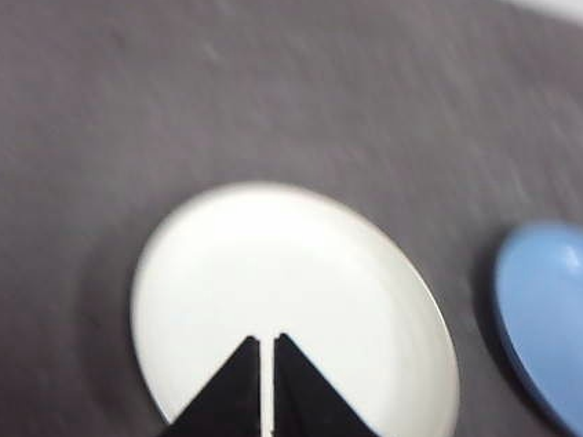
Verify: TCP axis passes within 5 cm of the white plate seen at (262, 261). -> Nope
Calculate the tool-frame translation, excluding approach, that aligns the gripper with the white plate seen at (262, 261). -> 0.5 cm to the left, then 10.6 cm down
